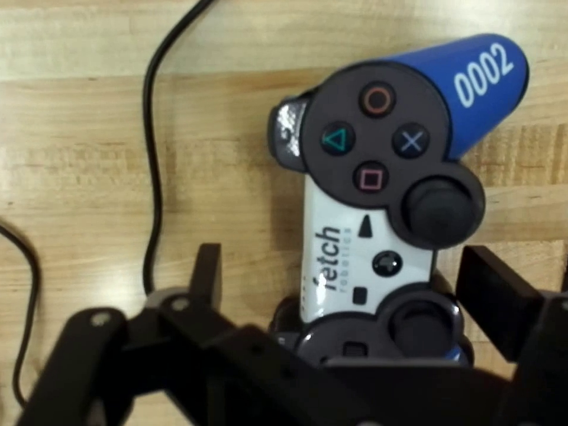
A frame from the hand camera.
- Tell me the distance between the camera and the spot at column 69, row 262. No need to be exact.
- 200 millimetres
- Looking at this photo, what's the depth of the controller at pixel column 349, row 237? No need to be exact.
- 152 millimetres
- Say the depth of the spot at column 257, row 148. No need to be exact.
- 187 millimetres
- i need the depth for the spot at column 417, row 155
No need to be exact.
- 139 millimetres
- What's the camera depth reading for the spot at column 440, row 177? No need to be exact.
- 140 millimetres
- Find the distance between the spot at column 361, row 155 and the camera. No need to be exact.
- 140 millimetres
